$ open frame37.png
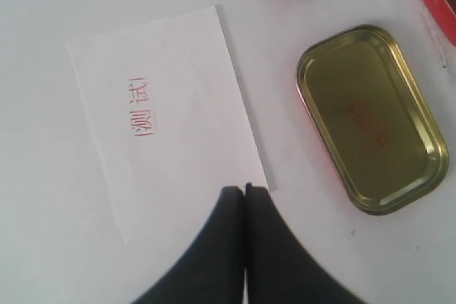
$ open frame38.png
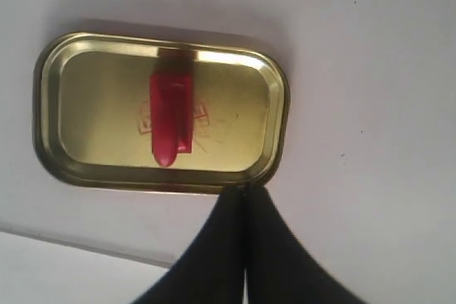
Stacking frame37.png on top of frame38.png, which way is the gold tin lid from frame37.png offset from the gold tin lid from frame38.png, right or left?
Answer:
Right
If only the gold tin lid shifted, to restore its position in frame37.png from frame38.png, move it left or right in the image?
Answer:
Right
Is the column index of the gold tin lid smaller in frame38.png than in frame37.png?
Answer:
Yes
